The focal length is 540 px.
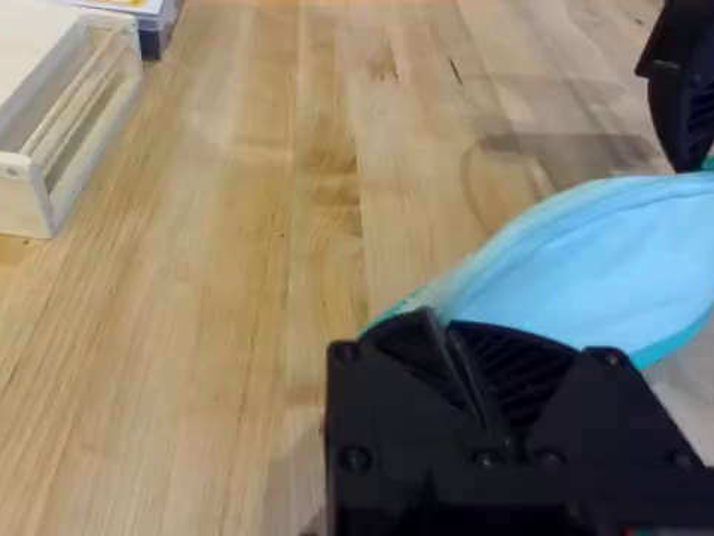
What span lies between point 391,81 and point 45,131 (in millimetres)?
295

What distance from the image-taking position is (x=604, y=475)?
93 millimetres

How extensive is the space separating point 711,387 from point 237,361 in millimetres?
258

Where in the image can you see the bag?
[603, 268]

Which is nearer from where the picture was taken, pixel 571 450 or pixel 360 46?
pixel 571 450

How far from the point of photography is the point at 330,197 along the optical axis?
364mm

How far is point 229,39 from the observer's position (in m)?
0.491

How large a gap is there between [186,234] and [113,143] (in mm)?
103

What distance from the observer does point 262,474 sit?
0.756 ft

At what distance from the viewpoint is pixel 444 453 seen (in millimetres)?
107

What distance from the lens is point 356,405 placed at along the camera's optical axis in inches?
4.77

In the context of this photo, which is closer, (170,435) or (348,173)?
(170,435)

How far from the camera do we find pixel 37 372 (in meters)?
0.240

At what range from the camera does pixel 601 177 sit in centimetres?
44.0

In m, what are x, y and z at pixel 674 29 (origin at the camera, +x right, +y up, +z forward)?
(0.162, 0.122, 0.293)

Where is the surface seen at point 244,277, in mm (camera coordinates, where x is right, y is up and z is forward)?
(-64, -5, 302)

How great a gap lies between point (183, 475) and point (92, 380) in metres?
0.064
